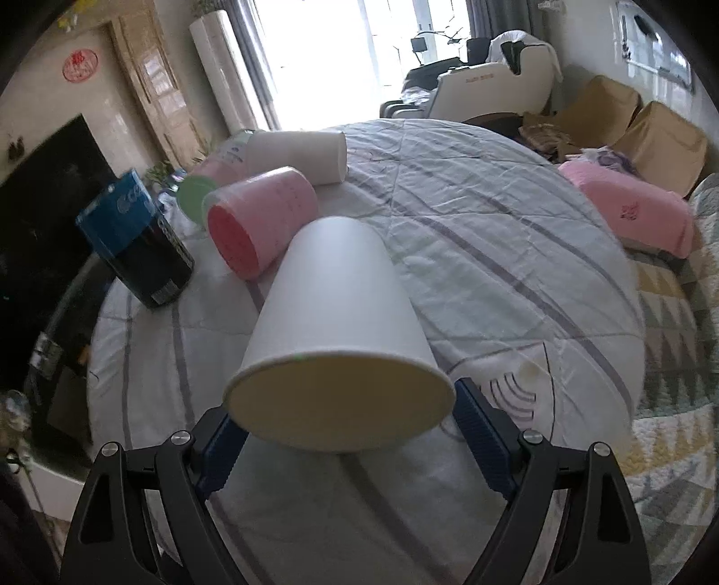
- Find the depth of pixel column 450, row 432. No need to be exact. Say it as you would aloud.
- Ten centimetres.
- How far from the camera would you say pixel column 232, row 186 is? No need to be exact. Say it as you would aloud.
- Sixteen centimetres.
- Pixel column 463, row 466 nearer to the lens than pixel column 346, row 127?
- Yes.
- In the actual world, pixel column 232, row 186 is how far from pixel column 463, row 466? No need to be exact. Say it as you would aloud.
- Twenty centimetres.
- hey which is further back, pixel column 189, row 106 or pixel column 553, row 359
- Pixel column 189, row 106.
